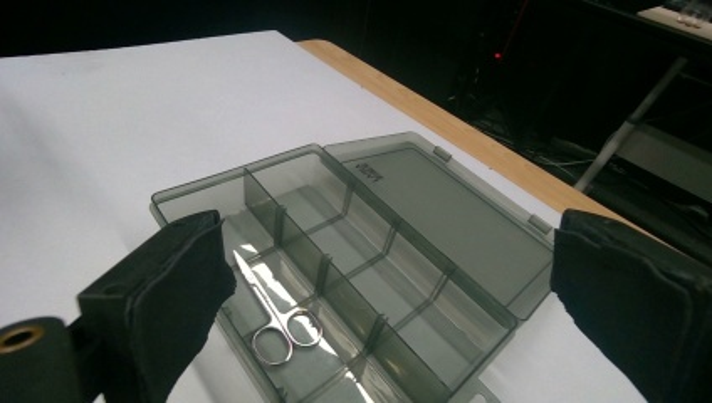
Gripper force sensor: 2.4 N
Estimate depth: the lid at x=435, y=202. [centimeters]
Somewhere near 33.2 centimetres.
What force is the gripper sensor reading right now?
2.4 N
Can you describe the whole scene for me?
An open, translucent grey box with several compartments sits on a white-covered table with a wooden edge, and a small pair of silver scissors rests inside it. Two dark gripper fingers reach in from the left and right. The background is mostly dark, with a small red light and a slanted metal bar visible.
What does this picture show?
A pair of small metal scissors lies in an open, see-through grey compartment box on a white-covered table, between two dark gripper fingers.
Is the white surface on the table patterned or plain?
It is plain, with no printed pattern on it.
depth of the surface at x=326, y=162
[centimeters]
I'd estimate 29.5 centimetres.
